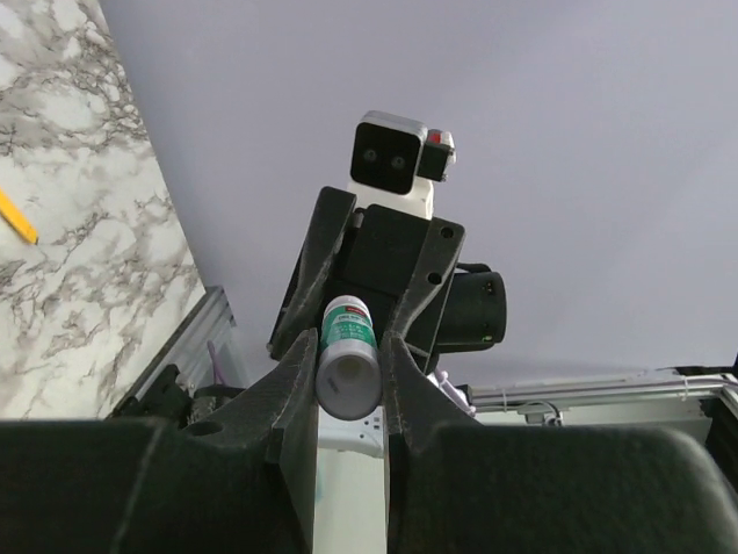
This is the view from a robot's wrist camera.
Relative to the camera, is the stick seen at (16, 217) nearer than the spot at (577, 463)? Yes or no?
no
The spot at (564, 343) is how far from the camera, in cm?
85.5 centimeters
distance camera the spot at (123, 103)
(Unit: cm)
64.5 centimeters
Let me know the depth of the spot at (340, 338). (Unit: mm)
136 millimeters
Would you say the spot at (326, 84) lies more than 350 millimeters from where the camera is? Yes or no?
yes
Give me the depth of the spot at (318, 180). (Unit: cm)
74.0 centimeters
